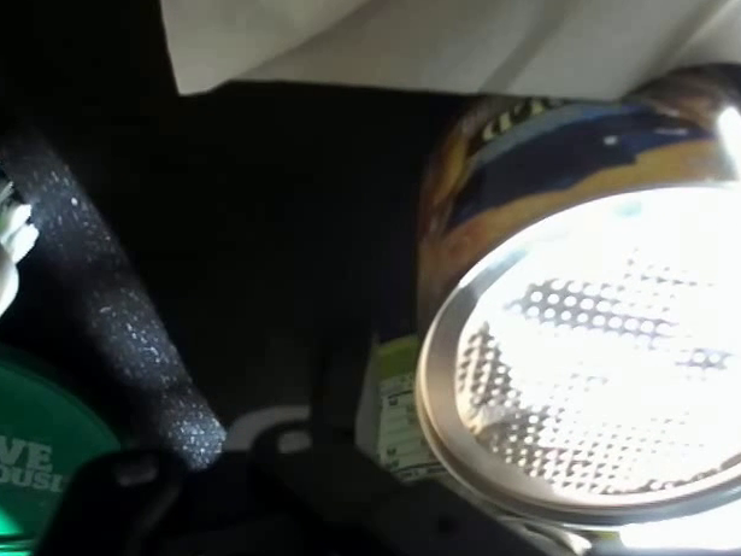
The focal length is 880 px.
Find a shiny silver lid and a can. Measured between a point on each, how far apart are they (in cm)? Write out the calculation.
Shiny silver lid: pixel (637, 351), depth ≈ 15.6 cm
Can: pixel (558, 173), depth ≈ 15.0 cm
Difference across the image ≈ 3.4 cm
Depth difference = 15.6 − 15.0 = 0.6 cm
Straight-line distance = √(difference across the image² + depth difference²) = √(3.4² + 0.6²) = 3.5 cm
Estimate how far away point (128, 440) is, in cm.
25.8
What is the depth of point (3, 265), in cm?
19.0
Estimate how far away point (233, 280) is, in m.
0.226
